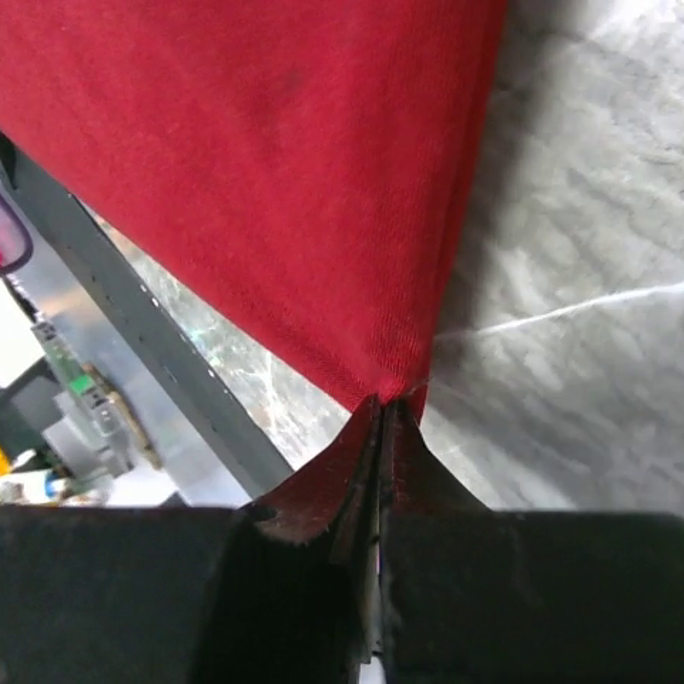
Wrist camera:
[request] Approach-axis distance from fingertips to the red cloth at (278, 146), please.
[reply] Around 37 millimetres
[request] How big is the sideways gap from the hand to the red cloth at (278, 146), and which way?
[reply] Left 25 millimetres
